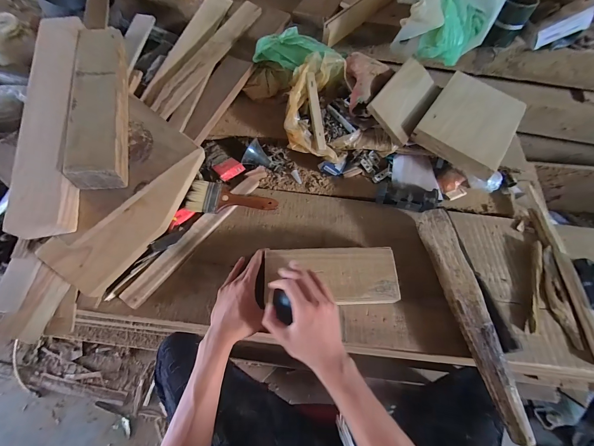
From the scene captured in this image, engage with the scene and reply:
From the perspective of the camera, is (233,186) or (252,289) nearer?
(252,289)

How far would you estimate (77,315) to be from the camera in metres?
0.450

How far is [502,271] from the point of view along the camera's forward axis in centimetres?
53.2

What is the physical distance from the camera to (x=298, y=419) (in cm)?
47.8

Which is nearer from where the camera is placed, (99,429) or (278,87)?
(278,87)

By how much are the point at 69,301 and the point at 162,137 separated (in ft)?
1.058

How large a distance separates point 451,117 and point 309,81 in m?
0.335

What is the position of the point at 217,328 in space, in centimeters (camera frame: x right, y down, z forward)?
(-12.7, 16.8, 41.7)

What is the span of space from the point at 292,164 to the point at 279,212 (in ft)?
0.471

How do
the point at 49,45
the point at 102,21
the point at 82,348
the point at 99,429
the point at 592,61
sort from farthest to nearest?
the point at 82,348
the point at 99,429
the point at 592,61
the point at 102,21
the point at 49,45

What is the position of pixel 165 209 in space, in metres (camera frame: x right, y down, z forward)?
(-0.251, -0.026, 0.502)

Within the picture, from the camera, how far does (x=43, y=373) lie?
36.75 inches

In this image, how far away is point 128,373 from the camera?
94.7 cm

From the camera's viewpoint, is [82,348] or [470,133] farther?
[82,348]

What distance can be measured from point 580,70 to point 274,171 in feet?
3.283

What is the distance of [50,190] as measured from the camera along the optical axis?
381 mm

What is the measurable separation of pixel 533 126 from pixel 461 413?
101.3 centimetres

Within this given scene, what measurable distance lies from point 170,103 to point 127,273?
0.367 metres

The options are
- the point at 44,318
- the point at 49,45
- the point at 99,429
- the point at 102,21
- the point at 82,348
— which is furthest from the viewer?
the point at 82,348

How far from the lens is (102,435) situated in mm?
861

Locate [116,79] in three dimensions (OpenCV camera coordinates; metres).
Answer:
(-0.332, -0.265, 0.484)

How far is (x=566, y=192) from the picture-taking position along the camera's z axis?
3.462 feet

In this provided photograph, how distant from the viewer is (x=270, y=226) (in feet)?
1.848
